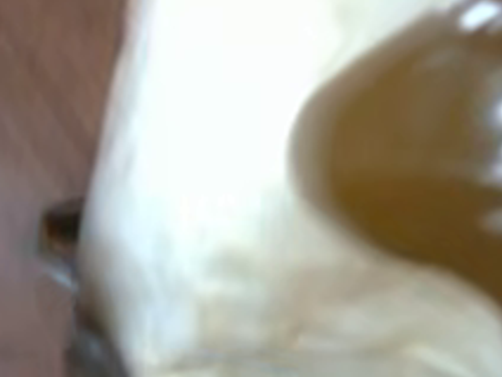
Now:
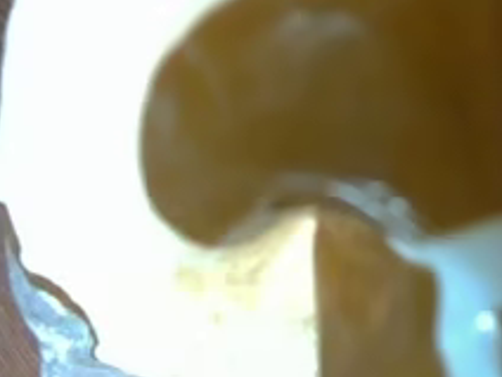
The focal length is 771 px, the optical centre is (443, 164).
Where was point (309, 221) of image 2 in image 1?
moved
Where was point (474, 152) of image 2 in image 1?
moved
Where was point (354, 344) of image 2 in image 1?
moved
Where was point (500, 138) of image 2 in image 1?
moved
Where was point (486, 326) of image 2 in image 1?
moved
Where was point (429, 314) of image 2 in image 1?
moved
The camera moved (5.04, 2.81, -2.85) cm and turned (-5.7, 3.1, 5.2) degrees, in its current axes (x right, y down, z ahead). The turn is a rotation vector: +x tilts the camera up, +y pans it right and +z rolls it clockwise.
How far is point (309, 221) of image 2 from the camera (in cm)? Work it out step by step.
Match in image 1: it moved, so can't triangulate
Estimated depth ≈ 7.9 cm
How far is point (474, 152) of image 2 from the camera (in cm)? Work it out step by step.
Match in image 1: it moved, so can't triangulate
Estimated depth ≈ 7.3 cm
